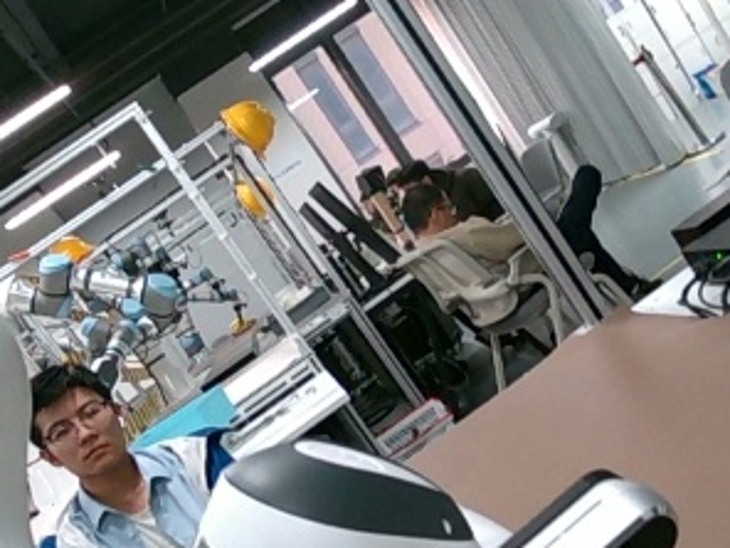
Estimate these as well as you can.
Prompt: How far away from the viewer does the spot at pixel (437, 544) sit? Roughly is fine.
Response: 305 millimetres.

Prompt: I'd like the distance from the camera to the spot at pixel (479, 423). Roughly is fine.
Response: 1306 millimetres.

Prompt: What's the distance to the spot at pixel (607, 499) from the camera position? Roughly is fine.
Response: 302 millimetres.

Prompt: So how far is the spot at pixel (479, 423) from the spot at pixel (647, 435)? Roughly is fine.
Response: 424 millimetres.

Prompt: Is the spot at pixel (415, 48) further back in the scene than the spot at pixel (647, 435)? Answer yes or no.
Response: Yes.

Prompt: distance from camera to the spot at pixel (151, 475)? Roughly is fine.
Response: 1973 millimetres.

